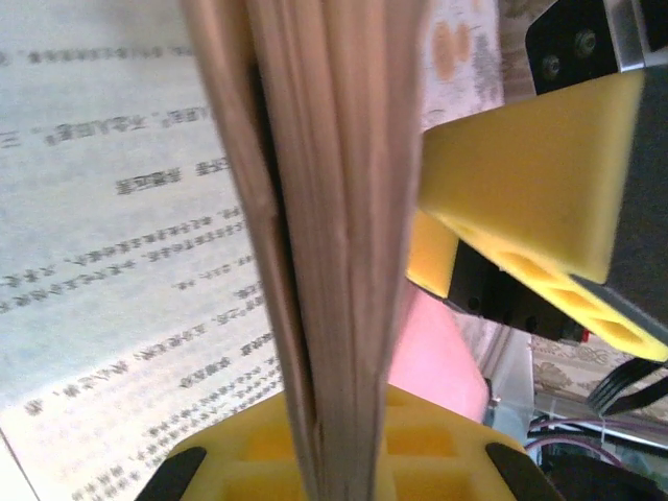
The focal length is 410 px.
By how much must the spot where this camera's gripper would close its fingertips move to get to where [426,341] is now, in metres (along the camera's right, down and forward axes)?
(0.050, 0.018, 0.142)

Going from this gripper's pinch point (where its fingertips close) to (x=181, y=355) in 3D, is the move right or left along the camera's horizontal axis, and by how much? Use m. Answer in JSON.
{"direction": "left", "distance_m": 0.057}

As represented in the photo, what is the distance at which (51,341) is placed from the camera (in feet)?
0.361

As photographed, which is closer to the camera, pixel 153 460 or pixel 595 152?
pixel 595 152

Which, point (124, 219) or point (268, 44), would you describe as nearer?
point (268, 44)

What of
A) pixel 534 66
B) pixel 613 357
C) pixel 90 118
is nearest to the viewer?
pixel 90 118

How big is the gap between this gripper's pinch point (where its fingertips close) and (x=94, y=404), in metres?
0.080

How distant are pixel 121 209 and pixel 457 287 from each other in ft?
0.451

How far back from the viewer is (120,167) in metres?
0.120

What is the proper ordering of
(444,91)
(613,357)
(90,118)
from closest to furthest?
(90,118)
(444,91)
(613,357)

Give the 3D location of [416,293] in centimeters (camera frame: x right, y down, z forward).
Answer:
(4.3, 2.3, 22.1)

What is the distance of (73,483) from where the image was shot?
0.117 meters

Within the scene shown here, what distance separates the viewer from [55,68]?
0.105m

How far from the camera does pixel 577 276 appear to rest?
6.1 cm

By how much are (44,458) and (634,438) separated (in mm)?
753

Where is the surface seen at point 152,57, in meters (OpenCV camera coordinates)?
(-0.057, -0.060, 0.125)

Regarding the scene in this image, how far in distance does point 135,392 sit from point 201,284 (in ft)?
0.135

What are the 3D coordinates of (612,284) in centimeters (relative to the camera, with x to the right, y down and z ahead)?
(4.0, 0.5, 5.9)

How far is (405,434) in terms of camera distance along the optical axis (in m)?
0.071

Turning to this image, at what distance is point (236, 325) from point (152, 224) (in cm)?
5.2

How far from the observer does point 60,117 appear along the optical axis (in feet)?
0.351

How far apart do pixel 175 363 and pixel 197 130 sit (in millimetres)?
81

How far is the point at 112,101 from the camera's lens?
0.384ft

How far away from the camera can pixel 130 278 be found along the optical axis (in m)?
0.126

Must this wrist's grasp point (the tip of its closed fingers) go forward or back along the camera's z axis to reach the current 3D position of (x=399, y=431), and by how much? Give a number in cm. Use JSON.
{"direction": "back", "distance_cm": 2.3}

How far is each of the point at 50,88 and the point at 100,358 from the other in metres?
0.076

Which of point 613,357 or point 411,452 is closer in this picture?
point 411,452
